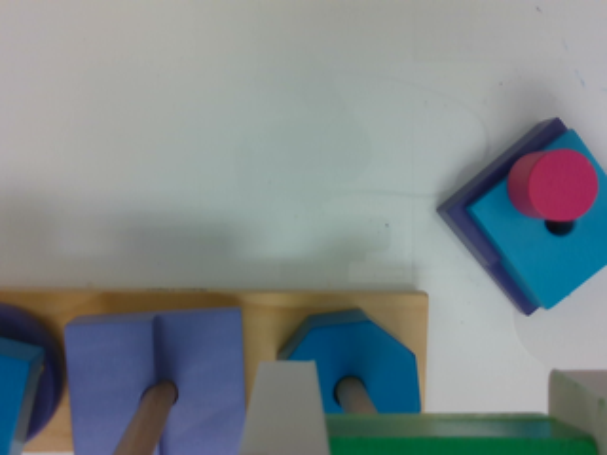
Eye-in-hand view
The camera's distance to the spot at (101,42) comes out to 319 mm.
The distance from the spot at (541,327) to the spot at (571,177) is 103 mm.
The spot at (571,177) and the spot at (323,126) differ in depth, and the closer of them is the spot at (571,177).
